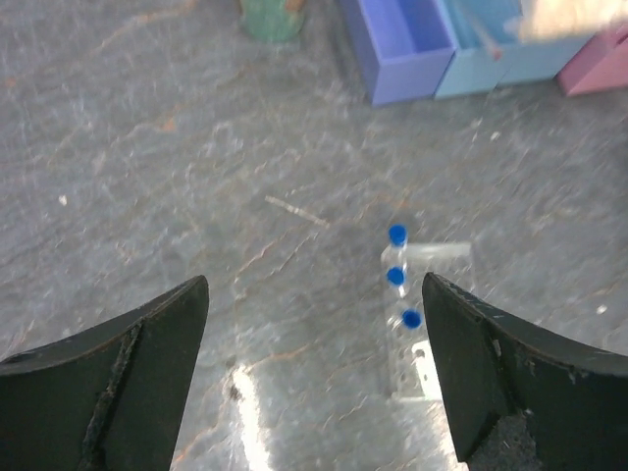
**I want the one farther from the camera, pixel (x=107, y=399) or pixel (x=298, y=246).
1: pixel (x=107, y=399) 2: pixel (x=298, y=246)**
2: pixel (x=298, y=246)

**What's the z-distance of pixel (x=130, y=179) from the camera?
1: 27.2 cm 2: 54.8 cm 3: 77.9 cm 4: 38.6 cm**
4: 38.6 cm

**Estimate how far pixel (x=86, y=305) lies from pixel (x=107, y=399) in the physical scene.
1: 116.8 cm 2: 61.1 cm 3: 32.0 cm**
3: 32.0 cm

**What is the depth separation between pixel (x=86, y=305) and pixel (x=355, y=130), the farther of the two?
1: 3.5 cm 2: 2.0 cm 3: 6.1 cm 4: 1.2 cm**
3: 6.1 cm

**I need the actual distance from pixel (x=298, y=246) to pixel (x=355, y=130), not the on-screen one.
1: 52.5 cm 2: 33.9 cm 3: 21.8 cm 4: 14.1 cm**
4: 14.1 cm

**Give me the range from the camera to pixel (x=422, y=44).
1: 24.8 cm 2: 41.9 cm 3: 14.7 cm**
2: 41.9 cm

